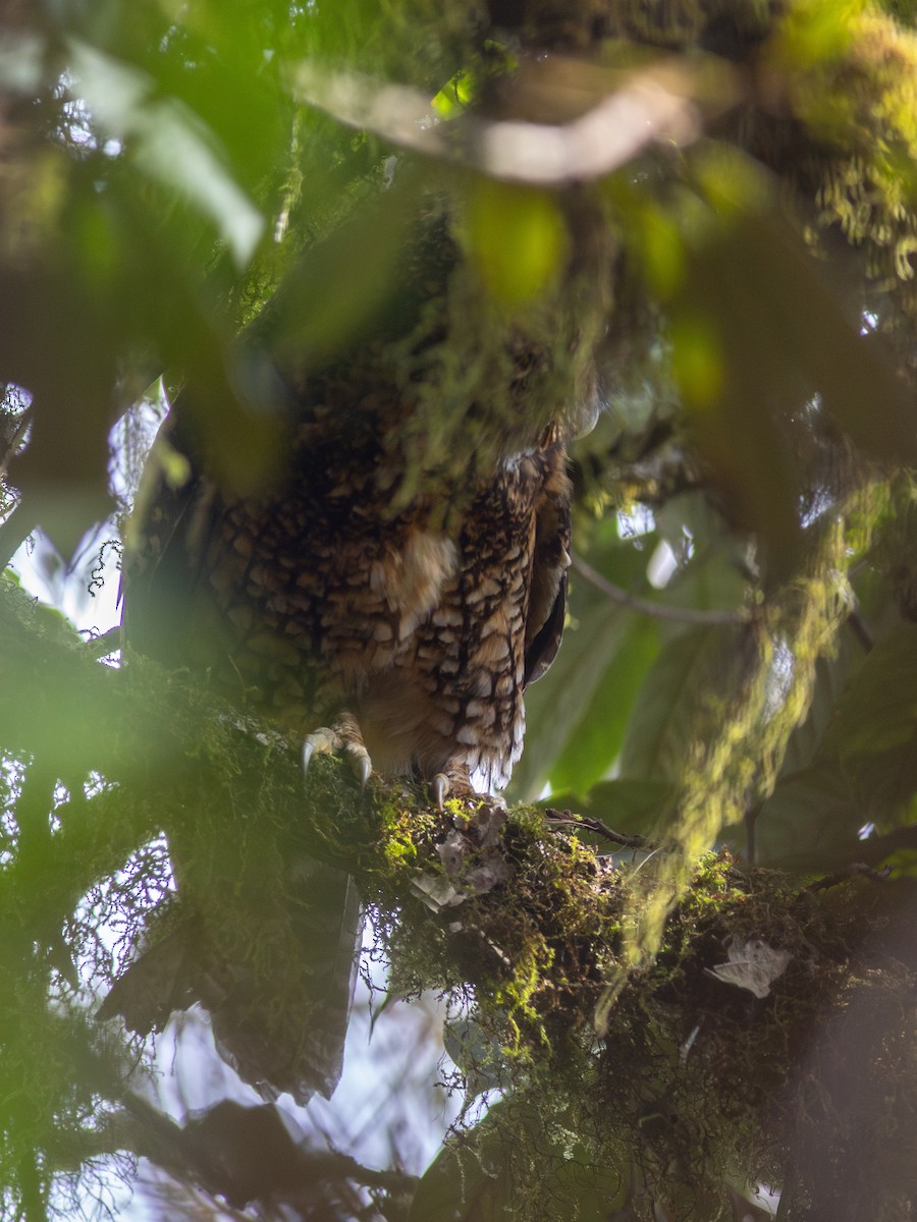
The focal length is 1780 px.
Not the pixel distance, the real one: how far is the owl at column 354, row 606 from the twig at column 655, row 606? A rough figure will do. 22 cm or so.
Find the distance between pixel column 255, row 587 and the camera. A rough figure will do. Approximately 83 cm.
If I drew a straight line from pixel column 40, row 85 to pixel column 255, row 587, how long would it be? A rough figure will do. Just about 40 cm.
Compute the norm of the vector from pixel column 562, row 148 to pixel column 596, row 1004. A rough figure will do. Around 37 cm.
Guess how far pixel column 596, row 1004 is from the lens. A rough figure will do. The camera is 71 cm from pixel column 596, row 1004.
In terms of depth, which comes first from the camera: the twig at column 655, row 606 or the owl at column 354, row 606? It's the owl.
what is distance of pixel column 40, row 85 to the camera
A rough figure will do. The depth is 44 cm.
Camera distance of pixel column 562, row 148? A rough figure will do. That's 46 cm.
